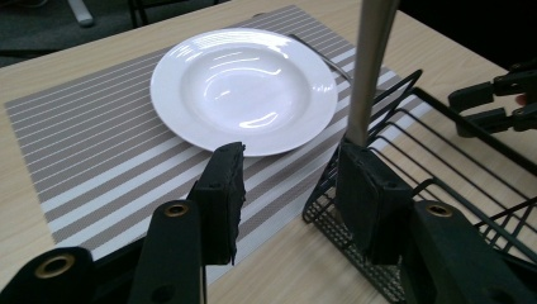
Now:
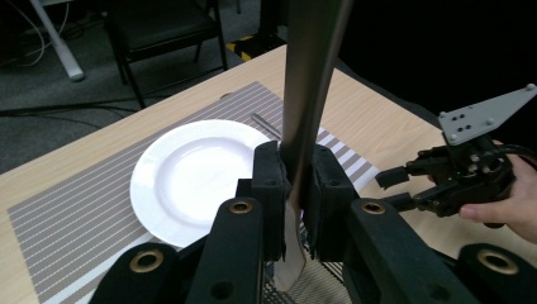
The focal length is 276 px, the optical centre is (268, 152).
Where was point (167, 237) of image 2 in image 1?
[196, 140]
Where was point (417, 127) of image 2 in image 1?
[479, 65]
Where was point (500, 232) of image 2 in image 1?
out of view
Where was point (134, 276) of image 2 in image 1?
on the gripper
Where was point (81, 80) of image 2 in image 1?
[90, 26]
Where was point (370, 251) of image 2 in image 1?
on the gripper
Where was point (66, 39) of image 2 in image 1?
out of view
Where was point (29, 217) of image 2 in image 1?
[30, 113]
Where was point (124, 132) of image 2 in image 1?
[143, 39]
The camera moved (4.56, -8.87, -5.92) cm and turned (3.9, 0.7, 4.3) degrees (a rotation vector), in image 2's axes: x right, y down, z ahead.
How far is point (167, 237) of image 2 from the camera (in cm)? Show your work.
Same point in image 1: (196, 140)
Lens distortion: small
With the camera's turn undone = (196, 140) rotated by (-3.9, -0.7, -4.3) degrees = (192, 164)
Shift in y = 164 - 237 = -73 px
Pixels from centre = 164 - 152 = 12 px
Depth = (focal length * move down - pixels from centre * move ahead) / shift = (276 * (-8.87) - 12 * (-5.92)) / (-73) = (-2448.12 - (-71.04)) / (-73) = -2377.08 / (-73) = 32.6 cm
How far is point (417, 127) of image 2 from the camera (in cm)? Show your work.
Same point in image 1: (479, 65)
Lens distortion: small
With the camera's turn undone = (479, 65) rotated by (-3.9, -0.7, -4.3) degrees = (463, 71)
Shift in y = 71 - 127 = -56 px
Pixels from centre = 71 - 152 = -81 px
Depth = (focal length * move down - pixels from centre * move ahead) / shift = (276 * (-8.87) - (-81) * (-5.92)) / (-56) = (-2448.12 - 479.52) / (-56) = -2927.64 / (-56) = 52.3 cm
